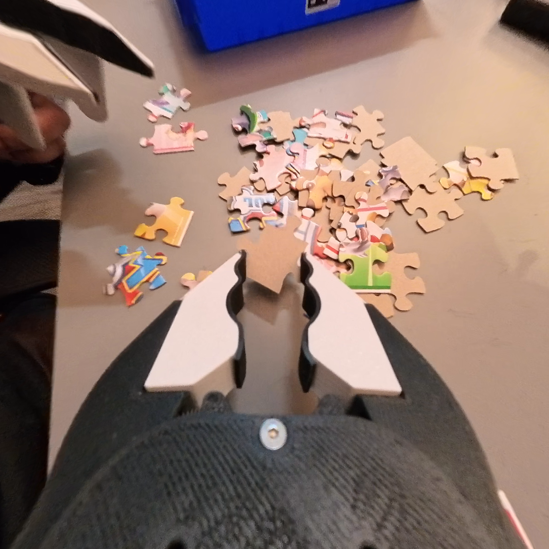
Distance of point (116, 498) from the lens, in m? 0.041 metres
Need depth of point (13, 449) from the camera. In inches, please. 6.8 inches
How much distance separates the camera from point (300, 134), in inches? 8.5 inches
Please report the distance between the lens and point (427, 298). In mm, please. 169 millimetres
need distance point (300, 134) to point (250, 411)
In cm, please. 23.3 centimetres
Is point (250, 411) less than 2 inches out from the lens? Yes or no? no
